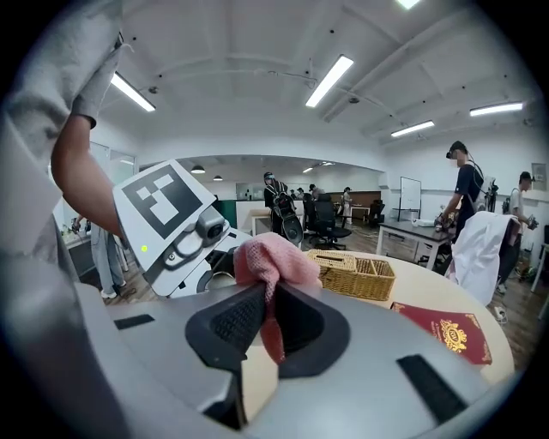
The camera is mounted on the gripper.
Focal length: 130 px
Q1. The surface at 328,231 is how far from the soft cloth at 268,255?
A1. 2.47 meters

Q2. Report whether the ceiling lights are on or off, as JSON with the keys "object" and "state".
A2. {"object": "ceiling lights", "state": "on"}

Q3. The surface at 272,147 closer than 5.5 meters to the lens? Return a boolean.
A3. True

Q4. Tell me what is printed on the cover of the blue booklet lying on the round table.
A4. The booklet on the table is dark red rather than blue, and it has a gold emblem and gold lettering on its cover.

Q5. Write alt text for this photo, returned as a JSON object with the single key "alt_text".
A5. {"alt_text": "Fisheye view of black gripper fingers holding a pink cloth over a round table with a wicker basket and a dark red booklet, while people stand in a bright workspace behind."}

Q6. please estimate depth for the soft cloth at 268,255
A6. 0.10 meters

